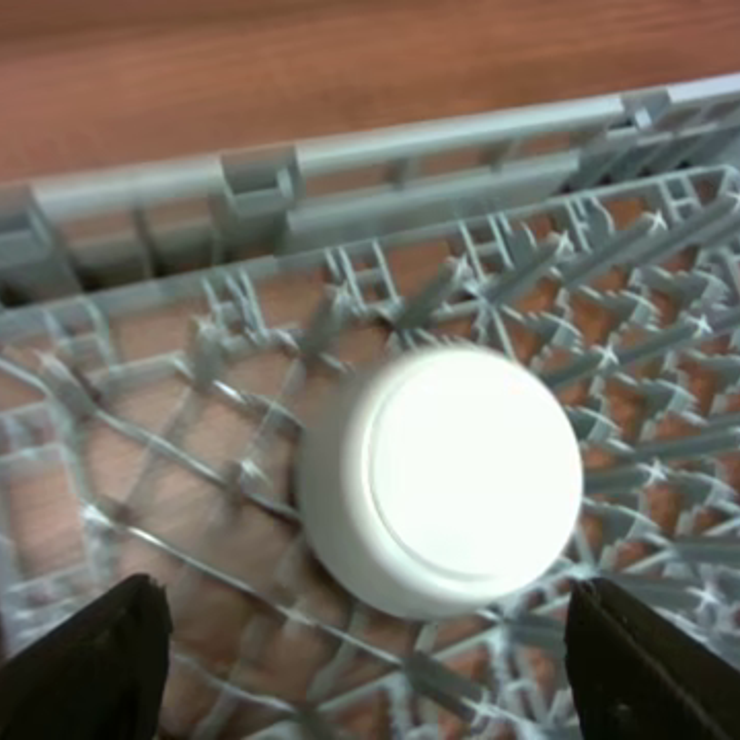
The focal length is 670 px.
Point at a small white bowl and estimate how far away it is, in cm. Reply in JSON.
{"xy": [438, 482], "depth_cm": 24.2}
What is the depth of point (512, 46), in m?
0.432
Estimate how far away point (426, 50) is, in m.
0.414
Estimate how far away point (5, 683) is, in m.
0.063
